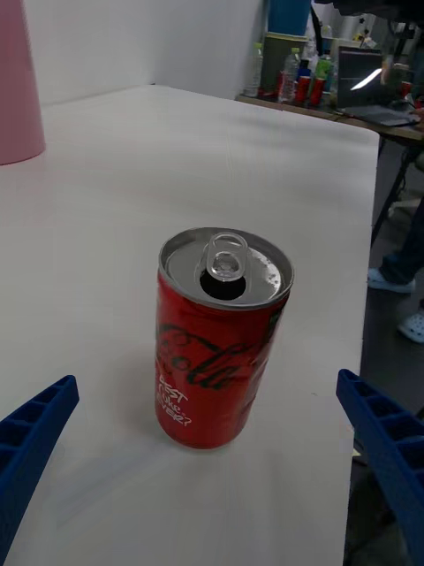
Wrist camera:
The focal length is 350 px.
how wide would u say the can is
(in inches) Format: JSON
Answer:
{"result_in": 1.9}
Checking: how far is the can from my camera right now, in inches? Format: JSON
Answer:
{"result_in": 4.9}
